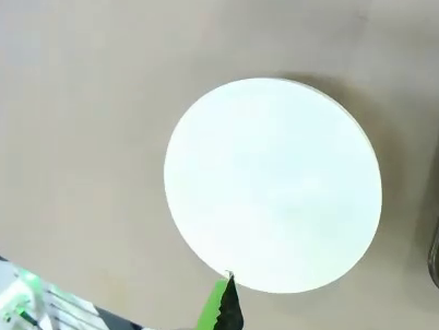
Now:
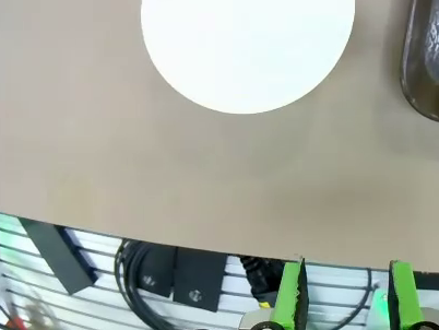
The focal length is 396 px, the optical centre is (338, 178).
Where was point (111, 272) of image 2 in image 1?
hidden
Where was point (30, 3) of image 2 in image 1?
[69, 110]
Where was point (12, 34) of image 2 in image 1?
[55, 135]
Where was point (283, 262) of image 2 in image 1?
out of view
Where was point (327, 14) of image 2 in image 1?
[353, 216]
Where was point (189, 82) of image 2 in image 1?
[217, 256]
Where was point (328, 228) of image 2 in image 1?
out of view
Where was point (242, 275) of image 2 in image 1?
out of view
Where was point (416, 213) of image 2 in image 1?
out of view
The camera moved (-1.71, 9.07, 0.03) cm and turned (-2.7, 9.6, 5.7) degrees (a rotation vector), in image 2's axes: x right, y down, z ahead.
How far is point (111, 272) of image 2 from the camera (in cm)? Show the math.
Same point in image 1: hidden, so can't triangulate
Depth ≈ 45.5 cm
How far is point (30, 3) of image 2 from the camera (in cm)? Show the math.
Same point in image 1: (69, 110)
Lens distortion: too large to triangulate
Depth ≈ 21.0 cm
